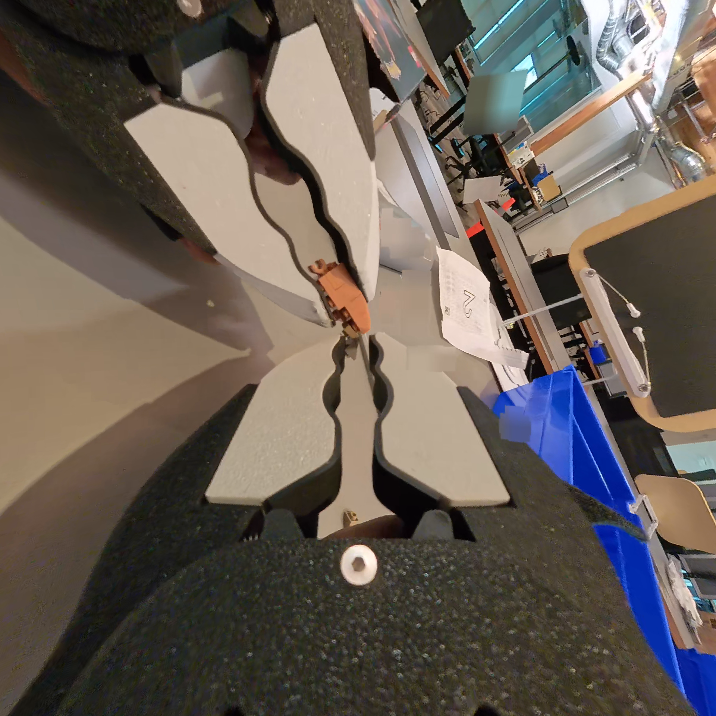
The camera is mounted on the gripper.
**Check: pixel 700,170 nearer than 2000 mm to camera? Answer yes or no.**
no

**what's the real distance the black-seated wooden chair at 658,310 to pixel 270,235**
596 mm

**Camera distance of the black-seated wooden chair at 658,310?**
454 mm

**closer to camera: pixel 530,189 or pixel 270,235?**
pixel 270,235

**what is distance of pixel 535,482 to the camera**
68 mm

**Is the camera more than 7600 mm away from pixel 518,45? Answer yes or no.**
no

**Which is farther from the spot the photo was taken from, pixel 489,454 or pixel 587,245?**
pixel 587,245

